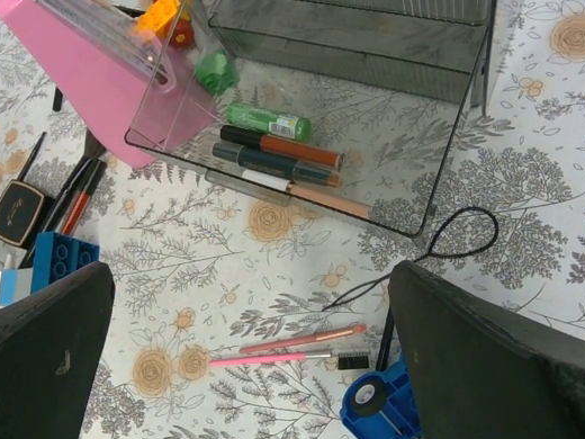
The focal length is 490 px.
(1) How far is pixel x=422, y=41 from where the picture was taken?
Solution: about 332 millimeters
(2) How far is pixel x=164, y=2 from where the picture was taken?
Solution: about 469 millimeters
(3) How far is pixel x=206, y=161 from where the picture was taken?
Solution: about 458 millimeters
